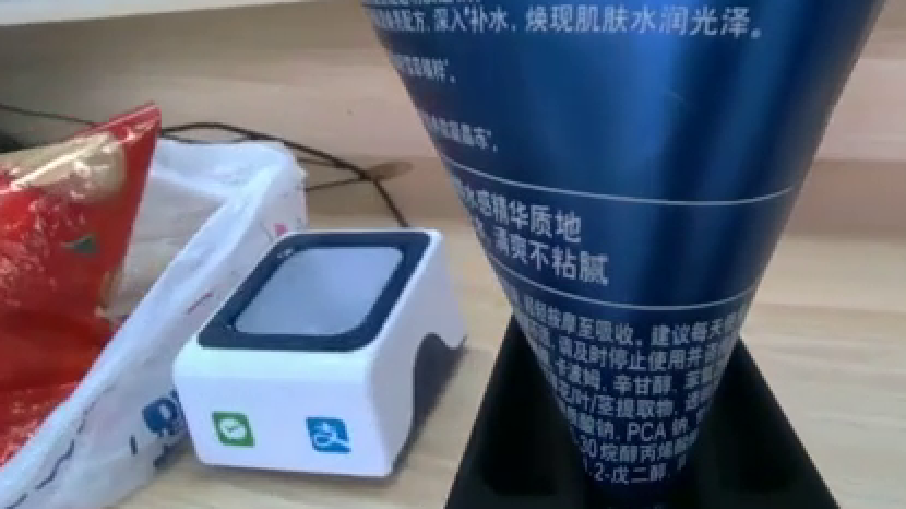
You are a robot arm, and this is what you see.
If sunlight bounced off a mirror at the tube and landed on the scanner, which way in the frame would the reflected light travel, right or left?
left
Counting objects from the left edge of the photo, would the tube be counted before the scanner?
no
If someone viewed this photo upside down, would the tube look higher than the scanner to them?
no
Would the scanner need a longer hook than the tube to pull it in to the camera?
yes
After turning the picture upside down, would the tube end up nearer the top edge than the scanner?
no
